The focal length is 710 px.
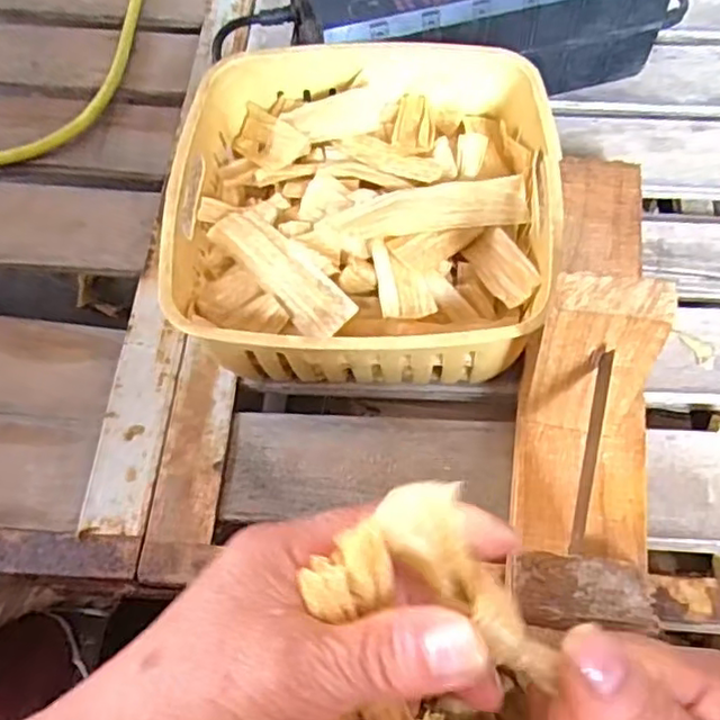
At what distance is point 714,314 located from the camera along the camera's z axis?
0.394 m

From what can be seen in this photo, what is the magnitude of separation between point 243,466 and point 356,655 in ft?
0.612

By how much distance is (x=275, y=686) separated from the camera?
185mm

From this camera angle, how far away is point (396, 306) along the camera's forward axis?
332 mm

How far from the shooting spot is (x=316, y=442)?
0.369 m

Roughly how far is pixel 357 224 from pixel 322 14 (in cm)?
13.5

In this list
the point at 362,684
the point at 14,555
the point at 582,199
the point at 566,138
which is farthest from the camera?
the point at 566,138

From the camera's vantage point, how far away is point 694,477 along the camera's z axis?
1.149ft

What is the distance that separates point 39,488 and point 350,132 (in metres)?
0.248

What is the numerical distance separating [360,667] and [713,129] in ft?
1.356

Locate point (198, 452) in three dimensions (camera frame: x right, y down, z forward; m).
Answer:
(-0.084, 0.048, 0.368)

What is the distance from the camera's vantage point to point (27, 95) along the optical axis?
47.5 cm

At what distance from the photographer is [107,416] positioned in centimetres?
37.5

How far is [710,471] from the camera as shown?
0.351m

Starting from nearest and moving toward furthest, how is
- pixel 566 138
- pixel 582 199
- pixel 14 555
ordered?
pixel 14 555
pixel 582 199
pixel 566 138

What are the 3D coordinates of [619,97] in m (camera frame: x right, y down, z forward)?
(0.174, -0.176, 0.473)

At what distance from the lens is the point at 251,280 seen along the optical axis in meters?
0.347

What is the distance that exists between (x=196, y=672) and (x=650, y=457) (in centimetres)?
25.5

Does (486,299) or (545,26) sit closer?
(486,299)

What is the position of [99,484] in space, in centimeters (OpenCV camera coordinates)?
(-13.2, 6.3, 35.9)

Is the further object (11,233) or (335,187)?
(11,233)

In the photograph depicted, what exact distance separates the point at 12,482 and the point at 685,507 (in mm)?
339

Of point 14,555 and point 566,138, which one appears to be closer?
point 14,555
